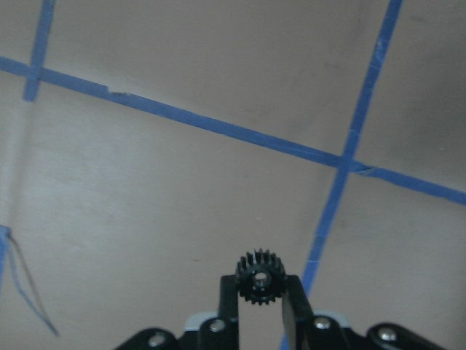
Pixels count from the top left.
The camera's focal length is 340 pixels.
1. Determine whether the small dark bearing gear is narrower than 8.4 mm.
no
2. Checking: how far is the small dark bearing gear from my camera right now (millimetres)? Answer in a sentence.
The camera is separated from the small dark bearing gear by 141 mm.
